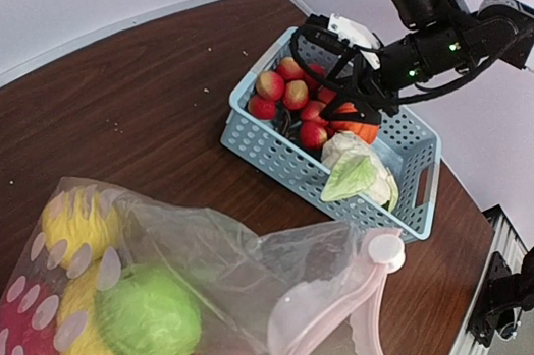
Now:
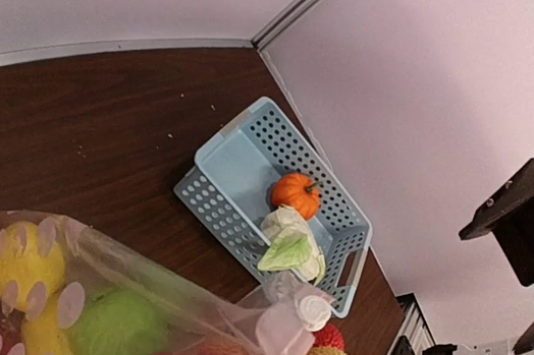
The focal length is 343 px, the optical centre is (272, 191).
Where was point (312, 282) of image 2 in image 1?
[386, 206]
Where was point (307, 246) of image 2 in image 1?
[371, 168]
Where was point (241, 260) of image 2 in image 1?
[306, 198]
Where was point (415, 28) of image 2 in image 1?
out of view
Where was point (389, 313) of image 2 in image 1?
[477, 229]
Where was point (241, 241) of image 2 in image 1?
[300, 177]
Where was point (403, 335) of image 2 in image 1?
[495, 251]
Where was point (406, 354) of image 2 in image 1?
[501, 271]
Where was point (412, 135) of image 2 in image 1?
hidden
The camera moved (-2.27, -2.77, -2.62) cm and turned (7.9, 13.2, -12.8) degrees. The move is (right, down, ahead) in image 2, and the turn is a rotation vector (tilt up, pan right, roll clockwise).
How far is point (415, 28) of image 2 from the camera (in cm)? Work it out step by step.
Match in image 1: out of view, so can't triangulate
Depth ≈ 57.4 cm
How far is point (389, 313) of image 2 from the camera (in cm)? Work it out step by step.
Match in image 1: (477, 229)
Lens distortion: too large to triangulate
Depth ≈ 67.4 cm
